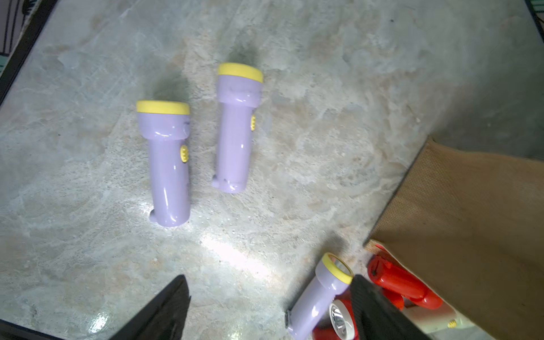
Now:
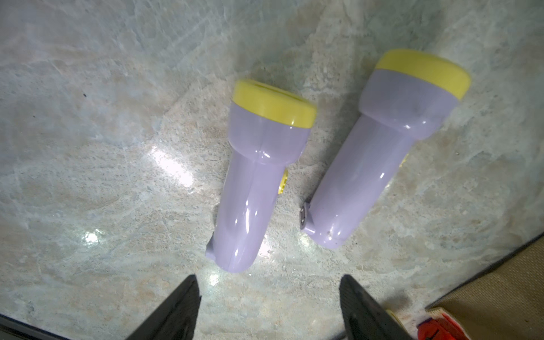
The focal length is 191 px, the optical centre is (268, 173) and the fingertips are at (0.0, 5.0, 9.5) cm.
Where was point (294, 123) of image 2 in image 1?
[173, 112]
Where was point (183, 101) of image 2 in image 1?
[118, 124]
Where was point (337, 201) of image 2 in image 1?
[223, 157]
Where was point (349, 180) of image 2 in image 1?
[224, 142]
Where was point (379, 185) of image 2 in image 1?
[245, 140]
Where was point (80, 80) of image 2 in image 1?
[55, 126]
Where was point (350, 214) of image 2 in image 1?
[233, 163]
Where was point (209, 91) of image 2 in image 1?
[132, 114]
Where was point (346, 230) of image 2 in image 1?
[236, 176]
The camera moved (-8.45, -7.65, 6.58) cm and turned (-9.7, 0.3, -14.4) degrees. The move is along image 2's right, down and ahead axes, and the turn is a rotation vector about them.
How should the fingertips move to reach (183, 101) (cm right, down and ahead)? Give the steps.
Match in image 1: (118, 124)
Lens distortion: small
Corrected for the turn = (118, 124) rotated by (9.7, -0.3, 14.4) degrees = (127, 47)
Parallax in x = 127 - 183 = -56 px
Pixels from centre = 127 - 268 = -141 px
Depth = (focal length × move right - pixels from centre × move ahead) / parallax = (191 × (-8.45) - (-141) × 6.58) / (-56) = (-1613.95 - (-927.78)) / (-56) = -686.17 / (-56) = 12.3 cm
Right of the camera ≈ -5.4 cm
Down from the camera ≈ -4.3 cm
From the fingertips = (right, down, depth) - fingertips = (-5.4, -4.3, 12.3) - (0.0, 5.0, 9.5) = (-5.4, -9.3, 2.8) cm
Would closing now pinch that exact spot? no
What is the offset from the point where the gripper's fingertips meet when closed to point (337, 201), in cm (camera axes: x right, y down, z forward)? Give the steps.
Match in image 1: (223, 157)
Lens distortion: small
Corrected for the turn = (223, 157) rotated by (9.7, -0.3, 14.4) degrees = (230, 113)
Parallax in x = 230 - 337 = -107 px
Pixels from centre = 230 - 268 = -38 px
Depth = (focal length × move right - pixels from centre × move ahead) / parallax = (191 × (-8.45) - (-38) × 6.58) / (-107) = (-1613.95 - (-250.04)) / (-107) = -1363.91 / (-107) = 12.7 cm
Right of the camera ≈ 4.6 cm
Down from the camera ≈ 1.7 cm
From the fingertips = (right, down, depth) - fingertips = (4.6, 1.7, 12.7) - (0.0, 5.0, 9.5) = (4.6, -3.3, 3.2) cm
Would closing now pinch that exact spot? no
